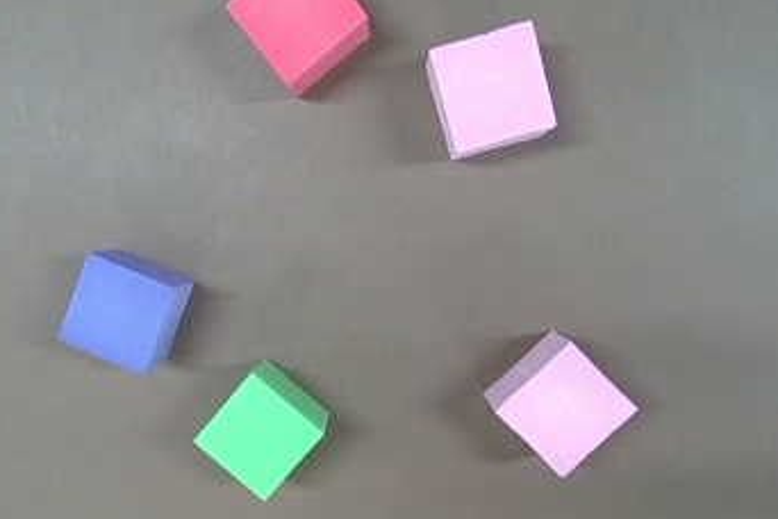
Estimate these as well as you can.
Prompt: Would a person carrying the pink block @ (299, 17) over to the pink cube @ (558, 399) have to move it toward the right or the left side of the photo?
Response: right

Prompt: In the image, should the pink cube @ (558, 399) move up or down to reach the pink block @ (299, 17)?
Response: up

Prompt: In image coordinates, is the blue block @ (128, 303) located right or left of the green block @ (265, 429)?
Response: left

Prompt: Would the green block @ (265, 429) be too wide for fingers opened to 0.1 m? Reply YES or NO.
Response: NO

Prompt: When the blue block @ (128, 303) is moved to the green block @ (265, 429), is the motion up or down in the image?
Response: down

